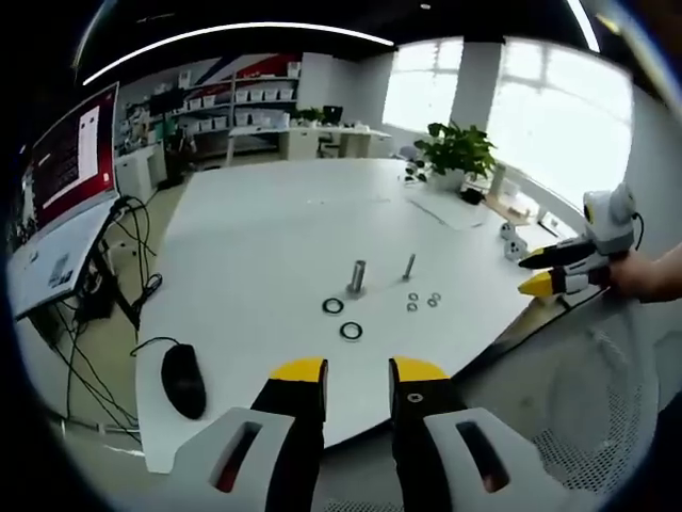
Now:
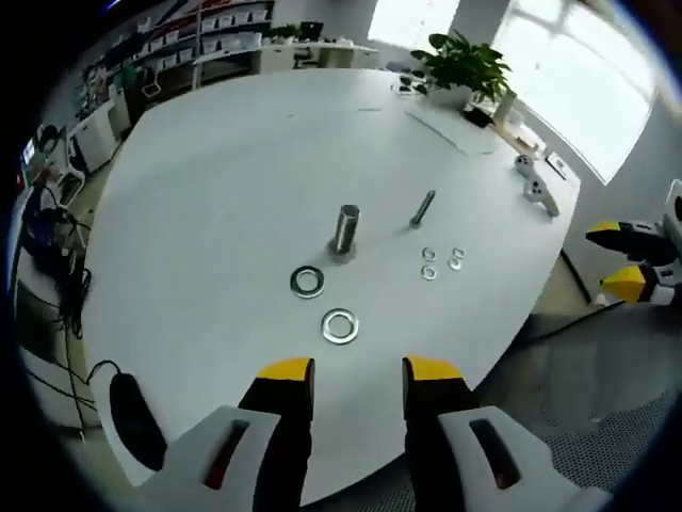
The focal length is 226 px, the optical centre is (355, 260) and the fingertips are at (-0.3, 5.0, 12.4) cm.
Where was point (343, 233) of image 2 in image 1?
[357, 277]
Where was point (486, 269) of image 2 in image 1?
[459, 307]
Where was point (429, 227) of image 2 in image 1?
[416, 280]
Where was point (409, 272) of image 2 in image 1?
[399, 306]
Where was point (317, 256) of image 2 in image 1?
[339, 293]
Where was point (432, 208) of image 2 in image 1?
[419, 269]
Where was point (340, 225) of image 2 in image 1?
[355, 273]
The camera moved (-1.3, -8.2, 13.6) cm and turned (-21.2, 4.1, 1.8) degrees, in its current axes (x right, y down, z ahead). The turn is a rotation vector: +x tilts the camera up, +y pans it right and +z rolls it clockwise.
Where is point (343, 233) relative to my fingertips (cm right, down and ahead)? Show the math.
Same point in image 1: (357, 277)
Lens distortion: small
Without the rotation = (357, 277) rotated by (21.2, -4.1, -1.8) degrees = (340, 191)
Disparity in y = 191 − 233 = -42 px
Pixels from centre = 191 − 260 = -69 px
Depth = (focal length × move down − pixels from centre × move ahead) / disparity = (226 × (-8.2) − (-69) × 13.6) / (-42) = (-1853.2 − (-938.4)) / (-42) = -914.8 / (-42) = 21.8 cm
Right of the camera = (x − centre x) × depth / focal length = (343 − 355) × 21.8 / 226 = -1.2 cm
Down from the camera = (y − centre y) × depth / focal length = (233 − 260) × 21.8 / 226 = -2.6 cm
Offset = (right, down, depth) − fingertips = (-1.2, -2.6, 21.8) − (-0.3, 5.0, 12.4) = (-0.9, -7.6, 9.4) cm
Would closing now pinch that exact spot? no
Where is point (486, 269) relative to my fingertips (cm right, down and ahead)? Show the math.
Same point in image 1: (459, 307)
Lens distortion: too large to triangulate
Depth by eye ≈ 28.4 cm
Right of the camera ≈ 18.8 cm
Down from the camera ≈ 1.3 cm
Offset = (right, down, depth) − fingertips = (18.8, 1.3, 28.4) − (-0.3, 5.0, 12.4) = (19.1, -3.7, 16.0) cm
Would closing now pinch that exact spot? no
